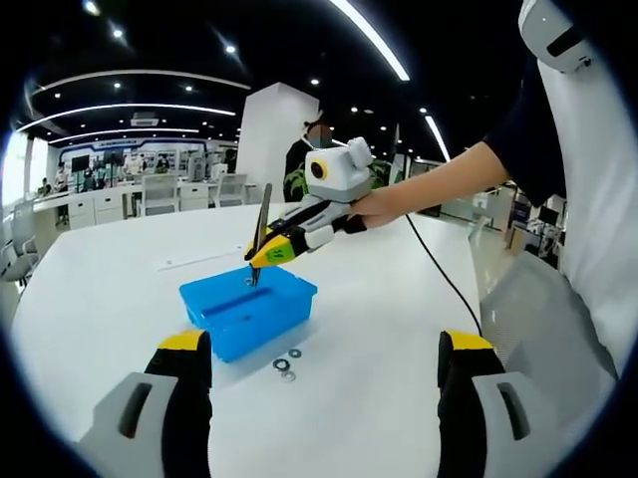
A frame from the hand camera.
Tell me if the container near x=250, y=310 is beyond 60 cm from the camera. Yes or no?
no
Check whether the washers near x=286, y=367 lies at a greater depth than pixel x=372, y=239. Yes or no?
no
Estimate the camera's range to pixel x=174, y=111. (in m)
Maybe 3.47 m.
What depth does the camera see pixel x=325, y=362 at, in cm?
Somewhere near 22 cm.
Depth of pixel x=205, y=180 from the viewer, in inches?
Its depth is about 112 in.
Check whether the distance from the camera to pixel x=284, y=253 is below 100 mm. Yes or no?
no
